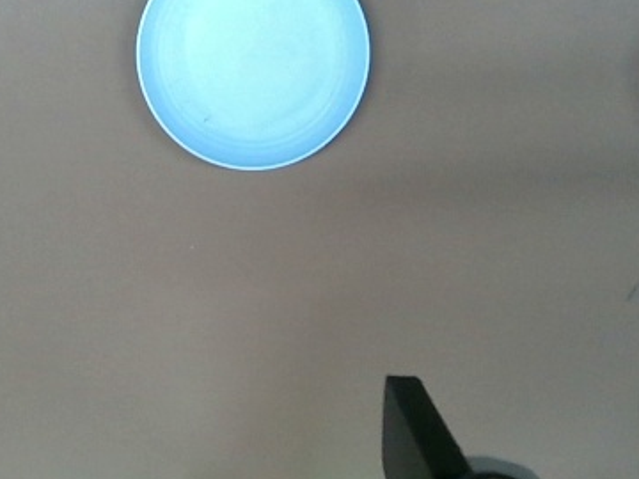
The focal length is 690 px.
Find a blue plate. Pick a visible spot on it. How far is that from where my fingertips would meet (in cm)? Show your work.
Where the fingertips would meet: at (180, 416), depth ≈ 16.4 cm
Blue plate: at (254, 50), depth ≈ 60.4 cm
Ahead = object depth - fingertip depth = 60.4 - 16.4 = 44.0 cm
Right of the fingertips ≈ 3.7 cm
Down from the fingertips ≈ -15.5 cm
Distance = sqrt(ahead^2 + right^2 + down^2) = sqrt(44.0^2 + 3.7^2 + (-15.5)^2) = 46.8 cm
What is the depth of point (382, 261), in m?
0.645
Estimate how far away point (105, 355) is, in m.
0.685
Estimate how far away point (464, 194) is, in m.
0.626
